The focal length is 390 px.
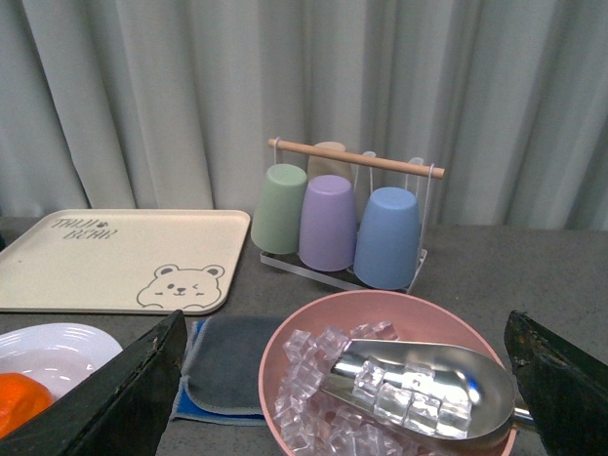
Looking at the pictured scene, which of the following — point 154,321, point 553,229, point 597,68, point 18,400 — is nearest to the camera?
point 18,400

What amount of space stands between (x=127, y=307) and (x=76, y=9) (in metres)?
0.430

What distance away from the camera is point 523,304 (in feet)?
1.714

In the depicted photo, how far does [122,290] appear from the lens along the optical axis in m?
0.554

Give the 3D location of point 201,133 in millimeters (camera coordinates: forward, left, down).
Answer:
(668, 175, -162)

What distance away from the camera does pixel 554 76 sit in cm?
60.8

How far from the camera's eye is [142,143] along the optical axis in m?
0.673

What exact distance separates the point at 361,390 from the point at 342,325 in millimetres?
89

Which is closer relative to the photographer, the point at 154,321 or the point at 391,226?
the point at 391,226

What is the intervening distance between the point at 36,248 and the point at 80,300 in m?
0.191

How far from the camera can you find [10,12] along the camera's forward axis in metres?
0.558

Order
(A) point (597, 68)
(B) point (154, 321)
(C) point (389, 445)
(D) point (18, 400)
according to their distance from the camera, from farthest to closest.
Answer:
(A) point (597, 68), (B) point (154, 321), (D) point (18, 400), (C) point (389, 445)

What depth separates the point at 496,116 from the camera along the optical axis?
0.630 m

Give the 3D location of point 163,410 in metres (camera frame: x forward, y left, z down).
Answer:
(0.087, 0.032, 0.041)

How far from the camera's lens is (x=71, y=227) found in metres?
0.709

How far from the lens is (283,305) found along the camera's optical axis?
0.530 meters

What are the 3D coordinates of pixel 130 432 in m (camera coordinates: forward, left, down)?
(0.074, 0.034, 0.039)

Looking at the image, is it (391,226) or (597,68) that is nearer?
(391,226)

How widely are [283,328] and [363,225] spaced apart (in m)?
0.170

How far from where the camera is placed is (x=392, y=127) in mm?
671

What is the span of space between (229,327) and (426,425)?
26.0cm

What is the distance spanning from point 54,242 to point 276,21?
0.516 m

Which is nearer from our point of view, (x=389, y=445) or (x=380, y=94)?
(x=389, y=445)
